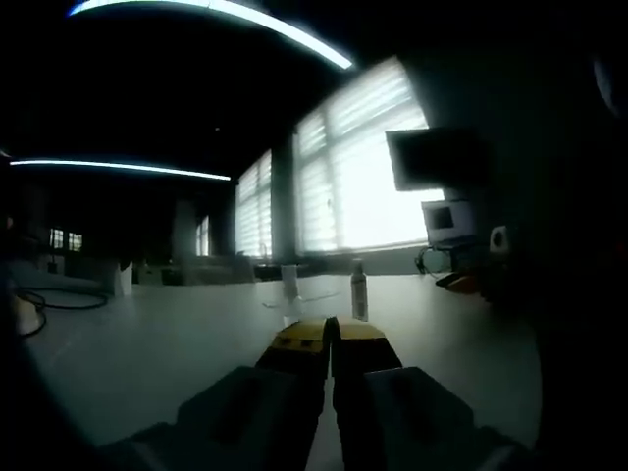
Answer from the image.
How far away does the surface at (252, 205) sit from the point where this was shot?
3.49 meters
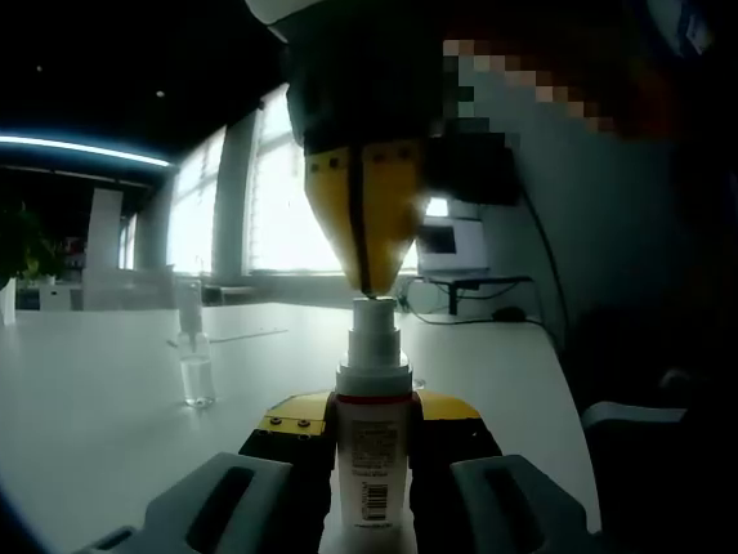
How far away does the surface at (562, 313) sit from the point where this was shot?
0.85 meters
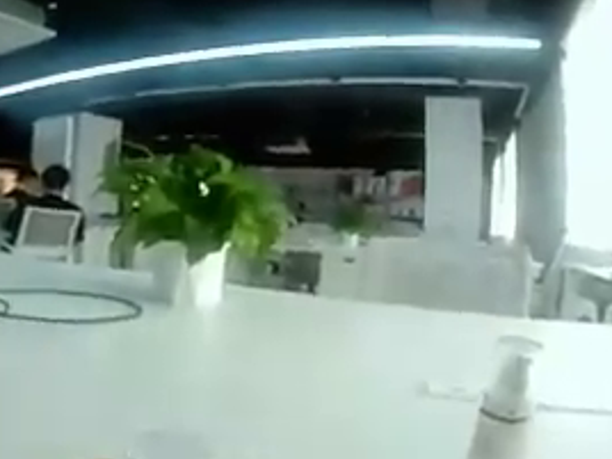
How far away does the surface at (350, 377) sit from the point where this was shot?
0.58 meters
